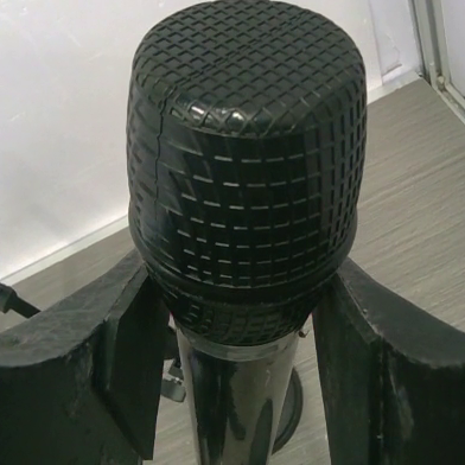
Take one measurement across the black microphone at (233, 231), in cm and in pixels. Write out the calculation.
Physical span ≈ 4.3 cm
Edge pixels: (131, 231), (355, 231)
Span in pixels = 355 − 131 = 224 px
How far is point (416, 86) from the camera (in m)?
0.696
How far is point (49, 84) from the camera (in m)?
0.607
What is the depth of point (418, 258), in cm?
55.4
